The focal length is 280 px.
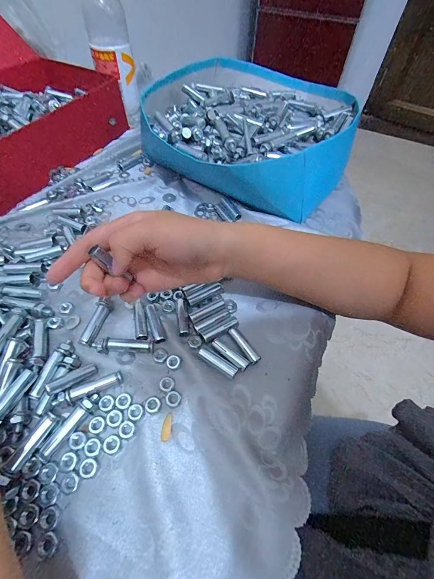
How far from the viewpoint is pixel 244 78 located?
0.48 meters

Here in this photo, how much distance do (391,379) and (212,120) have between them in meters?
1.07

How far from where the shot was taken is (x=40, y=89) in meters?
0.48

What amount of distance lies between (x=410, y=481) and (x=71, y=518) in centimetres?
35.5

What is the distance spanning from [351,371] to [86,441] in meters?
1.04

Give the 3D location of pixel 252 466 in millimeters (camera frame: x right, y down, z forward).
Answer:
(27, 135, 213)

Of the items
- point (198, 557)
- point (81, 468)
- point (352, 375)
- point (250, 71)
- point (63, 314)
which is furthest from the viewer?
point (352, 375)

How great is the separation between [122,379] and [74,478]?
0.08m

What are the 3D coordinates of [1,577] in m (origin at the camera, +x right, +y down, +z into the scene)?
(-0.104, 0.138, 0.133)

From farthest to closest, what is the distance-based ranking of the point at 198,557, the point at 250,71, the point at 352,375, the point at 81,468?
the point at 352,375
the point at 250,71
the point at 81,468
the point at 198,557

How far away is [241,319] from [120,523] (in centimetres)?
18.7

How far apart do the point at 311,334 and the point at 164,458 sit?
0.578 ft

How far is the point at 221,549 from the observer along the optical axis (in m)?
0.19

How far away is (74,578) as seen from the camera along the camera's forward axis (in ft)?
0.58

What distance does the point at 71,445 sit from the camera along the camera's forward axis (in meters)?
0.22

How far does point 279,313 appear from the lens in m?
0.29

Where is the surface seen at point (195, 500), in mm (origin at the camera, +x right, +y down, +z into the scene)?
(-16, 154, 203)

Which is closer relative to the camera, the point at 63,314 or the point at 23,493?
the point at 23,493

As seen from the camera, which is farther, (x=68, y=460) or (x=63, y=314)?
(x=63, y=314)

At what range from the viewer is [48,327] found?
269mm

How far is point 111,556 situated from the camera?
18.4 centimetres

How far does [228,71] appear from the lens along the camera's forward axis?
471 millimetres

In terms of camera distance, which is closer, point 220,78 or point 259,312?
point 259,312
